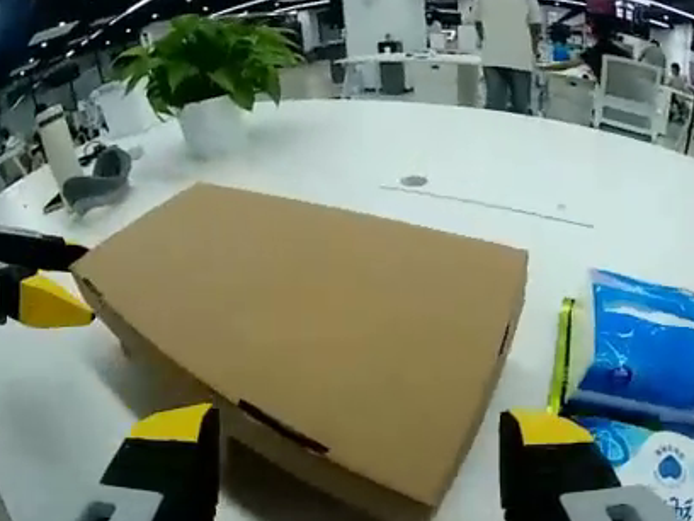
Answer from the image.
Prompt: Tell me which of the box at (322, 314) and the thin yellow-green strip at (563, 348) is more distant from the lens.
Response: The thin yellow-green strip.

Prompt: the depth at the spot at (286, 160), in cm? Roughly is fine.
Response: Around 62 cm.

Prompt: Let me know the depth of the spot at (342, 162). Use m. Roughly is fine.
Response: Around 0.59 m.

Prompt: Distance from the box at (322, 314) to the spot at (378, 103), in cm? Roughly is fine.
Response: Around 100 cm.

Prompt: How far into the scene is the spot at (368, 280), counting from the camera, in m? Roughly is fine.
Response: Around 0.17 m.

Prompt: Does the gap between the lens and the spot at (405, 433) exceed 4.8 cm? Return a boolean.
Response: True

